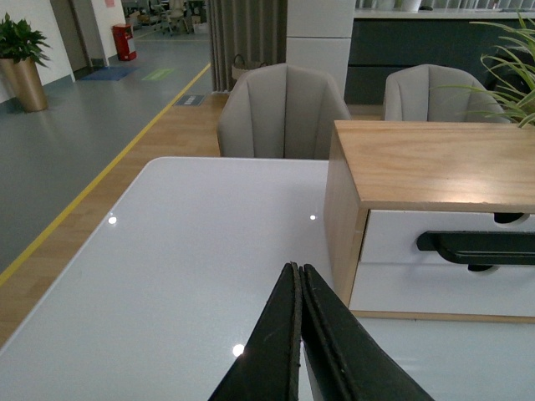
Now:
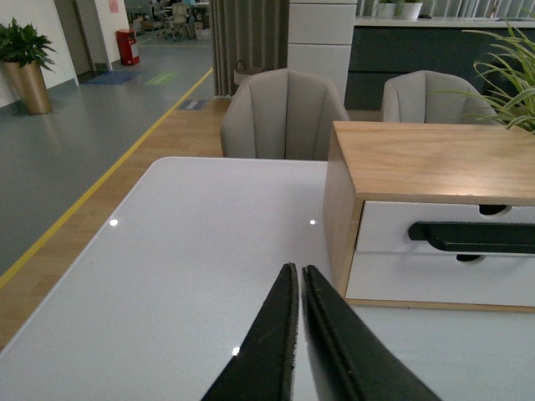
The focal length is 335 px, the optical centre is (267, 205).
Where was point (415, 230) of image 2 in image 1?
[424, 241]
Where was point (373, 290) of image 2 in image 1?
[378, 301]
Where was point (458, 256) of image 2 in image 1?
[470, 267]
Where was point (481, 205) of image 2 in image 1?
[497, 214]
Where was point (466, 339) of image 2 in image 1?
[477, 353]
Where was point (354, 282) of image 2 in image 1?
[359, 293]
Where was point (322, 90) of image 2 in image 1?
[321, 85]
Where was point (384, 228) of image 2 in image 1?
[390, 238]
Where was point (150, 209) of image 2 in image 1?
[144, 212]
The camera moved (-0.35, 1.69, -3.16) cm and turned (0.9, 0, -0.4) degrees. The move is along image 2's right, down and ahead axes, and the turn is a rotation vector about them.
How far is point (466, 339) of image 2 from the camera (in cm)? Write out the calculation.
Match in image 1: (477, 353)
Lens distortion: small
Without the rotation = (477, 353) rotated by (-0.9, 0, 0.4) degrees = (477, 361)
Shift in y = 361 - 339 = 22 px
Pixels from centre = 361 - 205 = 156 px
Depth = (focal length × move down - pixels from centre × move ahead) / shift = (335 × 1.69 - 156 × (-3.16)) / 22 = (566.15 - (-492.96)) / 22 = 1059.11 / 22 = 48.1 cm
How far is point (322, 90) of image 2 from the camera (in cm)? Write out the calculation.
Match in image 1: (321, 85)
Lens distortion: small
Without the rotation = (321, 85) rotated by (-0.9, 0, 0.4) degrees = (322, 91)
Shift in y = 91 - 90 = 1 px, too small to triangulate
Depth by eye ≈ 110.4 cm
